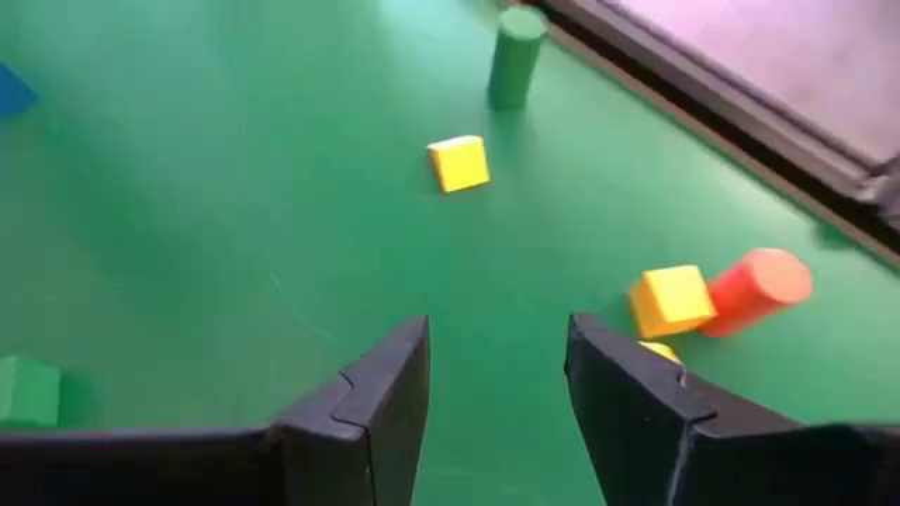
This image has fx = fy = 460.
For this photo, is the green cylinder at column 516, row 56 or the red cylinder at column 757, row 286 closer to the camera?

the red cylinder

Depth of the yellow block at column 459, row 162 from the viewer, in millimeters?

289 millimeters

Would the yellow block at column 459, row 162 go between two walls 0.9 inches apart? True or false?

false

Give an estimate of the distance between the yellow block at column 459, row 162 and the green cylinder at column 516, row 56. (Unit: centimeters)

7.8 centimeters

